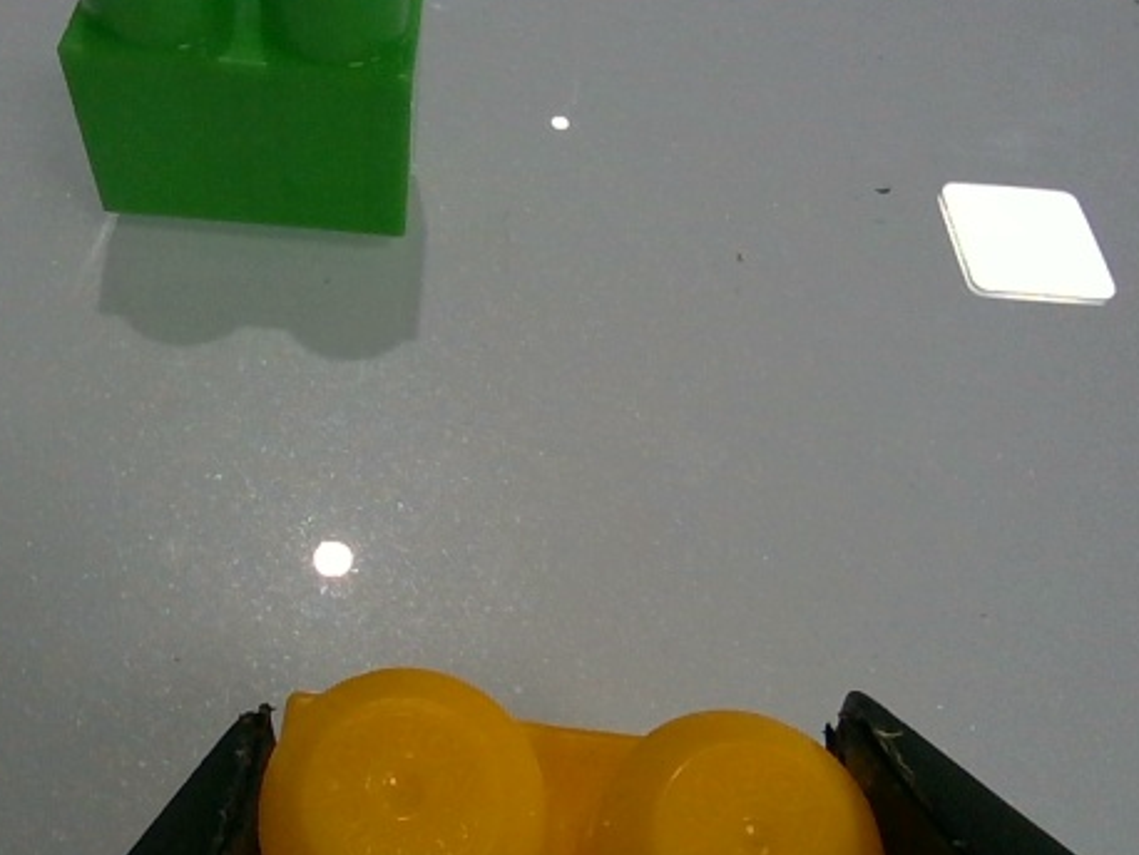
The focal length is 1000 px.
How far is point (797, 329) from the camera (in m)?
0.21
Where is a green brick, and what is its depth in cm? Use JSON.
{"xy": [244, 95], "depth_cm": 18.1}
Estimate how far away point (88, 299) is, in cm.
19.8
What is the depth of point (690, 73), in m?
0.25
